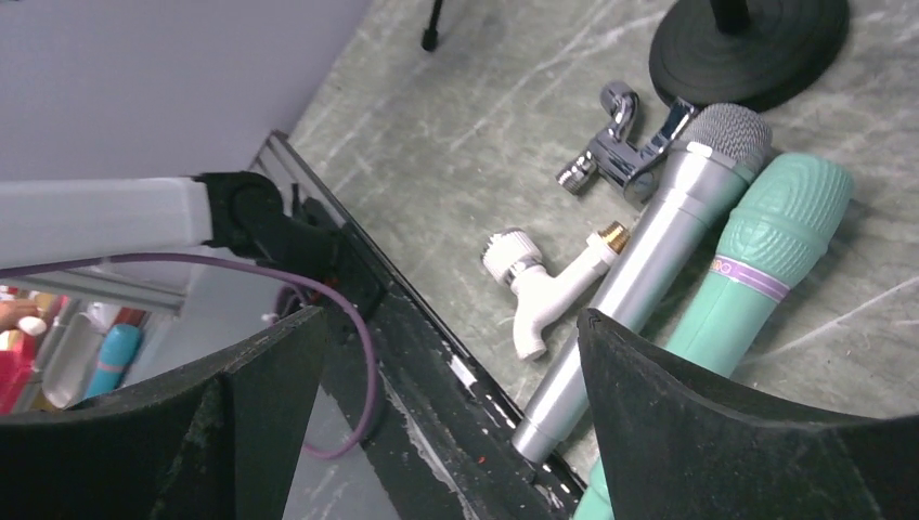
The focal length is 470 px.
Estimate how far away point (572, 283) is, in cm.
30.3
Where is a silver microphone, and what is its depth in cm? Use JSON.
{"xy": [716, 157], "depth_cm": 24.6}
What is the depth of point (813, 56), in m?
0.26
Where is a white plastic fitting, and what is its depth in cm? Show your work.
Pixel: (512, 257)
Edge pixels: (495, 234), (578, 297)
Apparent span = √((578 - 495)² + (297 - 234)²) = 104 px
Actual span ≈ 7.1 cm
Distance from the camera = focal length · actual span / apparent span = 470 · 7.1 / 104 = 32.1 cm
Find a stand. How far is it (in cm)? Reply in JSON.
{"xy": [741, 51], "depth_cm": 28.2}
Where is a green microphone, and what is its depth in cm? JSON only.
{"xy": [786, 216], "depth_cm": 22.1}
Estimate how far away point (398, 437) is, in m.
0.37
